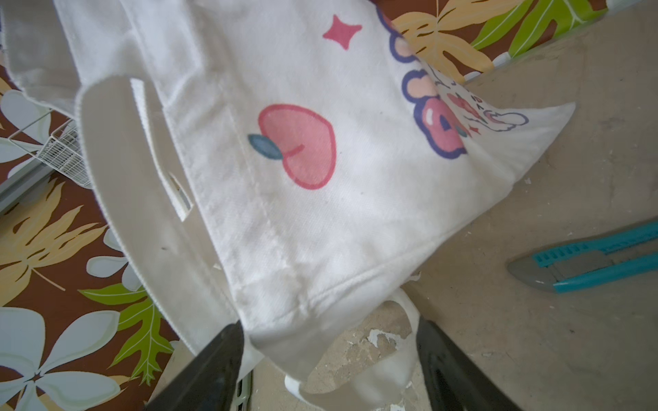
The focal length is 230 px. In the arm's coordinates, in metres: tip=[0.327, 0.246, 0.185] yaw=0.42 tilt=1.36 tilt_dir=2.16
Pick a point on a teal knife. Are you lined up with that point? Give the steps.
Teal knife: at (586, 262)
Going straight down, the gripper lands at: (462, 409)
Offset right in the picture ≈ 0.126 m
Offset up in the picture ≈ 0.069 m
Picture right, in the arm's axes = (cos(yaw), sin(yaw)) = (cos(0.42), sin(0.42)) = (0.913, 0.408)
Picture up, in the arm's axes = (-sin(yaw), cos(yaw)) = (-0.408, 0.913)
Move = offset right × picture right + offset up × picture up = 0.126 × (0.913, 0.408) + 0.069 × (-0.408, 0.913) = (0.087, 0.114) m
New position = tip + move = (0.327, 0.246) + (0.087, 0.114) = (0.414, 0.360) m
Length of the move = √(0.087² + 0.114²) = 0.143 m
Lined up (within 0.02 m)? 0.143 ≥ 0.02, so no
